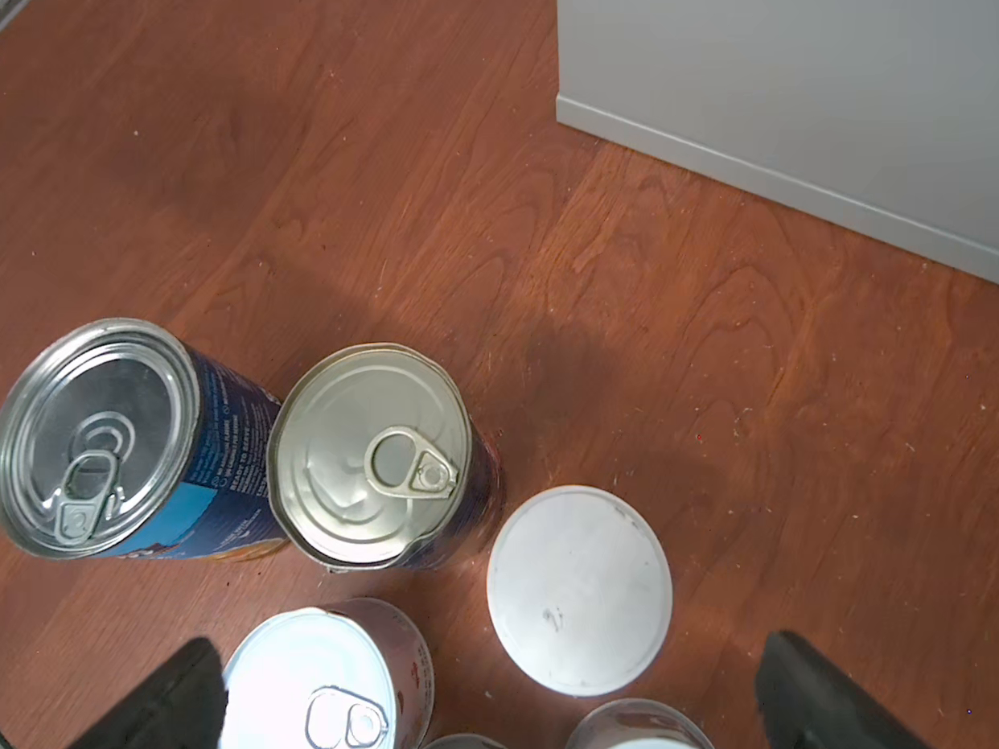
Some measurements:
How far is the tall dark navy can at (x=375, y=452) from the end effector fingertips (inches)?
4.0 inches
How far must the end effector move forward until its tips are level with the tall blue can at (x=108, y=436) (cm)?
11.0 centimeters
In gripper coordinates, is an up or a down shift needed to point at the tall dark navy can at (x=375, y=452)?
down
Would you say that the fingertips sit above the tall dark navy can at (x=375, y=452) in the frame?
no
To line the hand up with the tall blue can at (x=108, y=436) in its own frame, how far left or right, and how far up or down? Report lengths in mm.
141 millimeters to the left; 30 millimeters down
